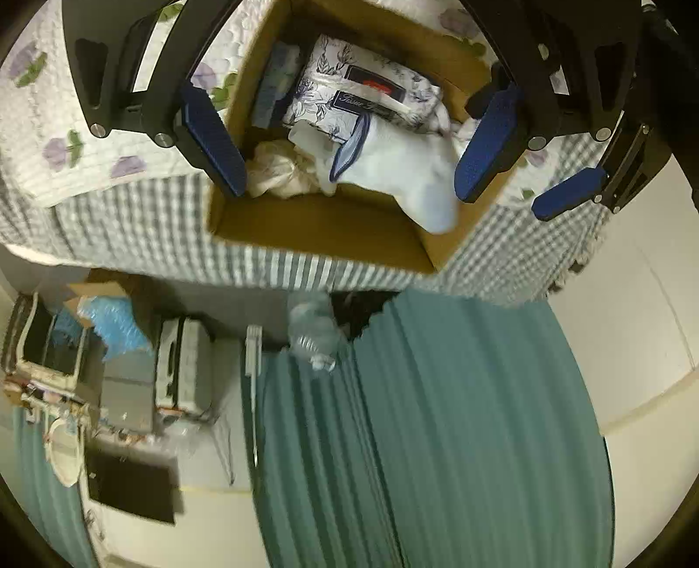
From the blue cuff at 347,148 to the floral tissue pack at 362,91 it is 0.048 m.
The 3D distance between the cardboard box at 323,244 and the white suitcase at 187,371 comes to 1.492 m.
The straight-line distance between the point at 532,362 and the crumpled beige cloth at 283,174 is 0.945 m.
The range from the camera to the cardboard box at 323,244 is 0.225 m.
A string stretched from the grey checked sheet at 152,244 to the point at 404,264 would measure 0.306 m.
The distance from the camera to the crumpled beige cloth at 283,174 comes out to 0.214 m.
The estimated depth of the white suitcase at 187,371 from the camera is 1.262 m.
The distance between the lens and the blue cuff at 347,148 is 0.187 m.
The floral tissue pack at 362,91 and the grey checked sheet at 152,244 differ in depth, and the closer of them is the floral tissue pack.
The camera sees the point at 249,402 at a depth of 1.663 m.
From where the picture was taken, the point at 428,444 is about 1.168 m away.
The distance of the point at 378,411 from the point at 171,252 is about 1.767 m.
